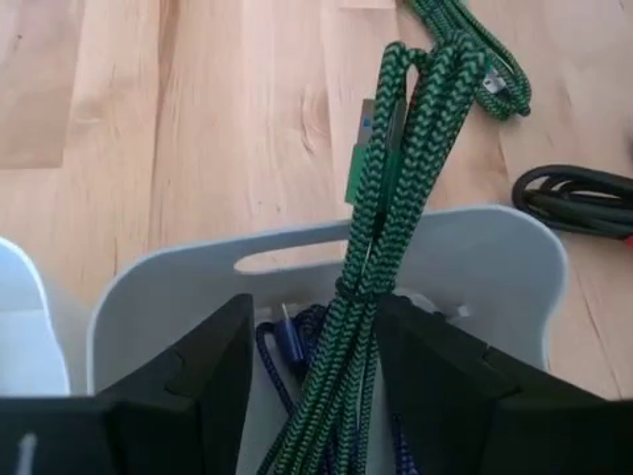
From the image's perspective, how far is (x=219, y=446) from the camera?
6.9cm

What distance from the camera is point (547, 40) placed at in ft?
0.872

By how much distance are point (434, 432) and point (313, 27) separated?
235 mm

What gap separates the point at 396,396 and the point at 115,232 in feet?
0.518

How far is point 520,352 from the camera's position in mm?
146

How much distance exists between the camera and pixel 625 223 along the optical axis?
20.4 centimetres

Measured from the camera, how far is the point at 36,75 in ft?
0.719

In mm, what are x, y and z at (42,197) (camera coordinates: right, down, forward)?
(-135, -20, 198)

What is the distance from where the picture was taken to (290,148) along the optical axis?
0.730 feet

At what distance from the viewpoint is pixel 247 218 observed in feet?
0.681

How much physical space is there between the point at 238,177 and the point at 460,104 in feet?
0.447

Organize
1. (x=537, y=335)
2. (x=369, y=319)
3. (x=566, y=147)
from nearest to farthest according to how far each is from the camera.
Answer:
1. (x=369, y=319)
2. (x=537, y=335)
3. (x=566, y=147)

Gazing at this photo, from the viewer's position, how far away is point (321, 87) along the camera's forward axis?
0.777 ft

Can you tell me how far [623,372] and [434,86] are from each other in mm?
183

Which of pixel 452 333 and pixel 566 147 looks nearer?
pixel 452 333

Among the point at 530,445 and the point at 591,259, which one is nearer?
the point at 530,445

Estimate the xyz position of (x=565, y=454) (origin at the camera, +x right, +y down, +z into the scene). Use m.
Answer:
(0.027, 0.024, 0.049)

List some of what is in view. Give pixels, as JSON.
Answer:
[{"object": "green cable", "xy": [375, 251]}]
